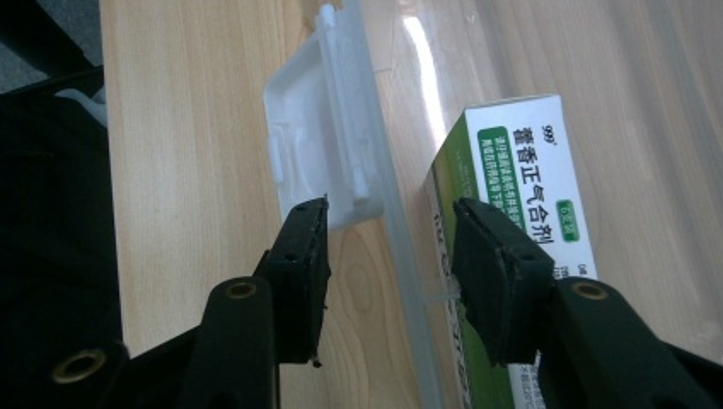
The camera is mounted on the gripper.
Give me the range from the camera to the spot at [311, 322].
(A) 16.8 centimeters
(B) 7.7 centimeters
B

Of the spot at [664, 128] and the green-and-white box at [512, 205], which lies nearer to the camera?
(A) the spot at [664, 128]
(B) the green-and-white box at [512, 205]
B

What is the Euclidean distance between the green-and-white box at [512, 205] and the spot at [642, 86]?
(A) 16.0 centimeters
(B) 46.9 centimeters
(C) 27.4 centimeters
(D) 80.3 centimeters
A

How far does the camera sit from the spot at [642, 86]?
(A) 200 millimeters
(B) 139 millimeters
A

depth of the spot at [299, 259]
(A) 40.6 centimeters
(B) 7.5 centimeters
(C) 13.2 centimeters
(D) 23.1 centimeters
B

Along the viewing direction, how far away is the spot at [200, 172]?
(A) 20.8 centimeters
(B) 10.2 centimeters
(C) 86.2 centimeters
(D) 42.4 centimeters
A

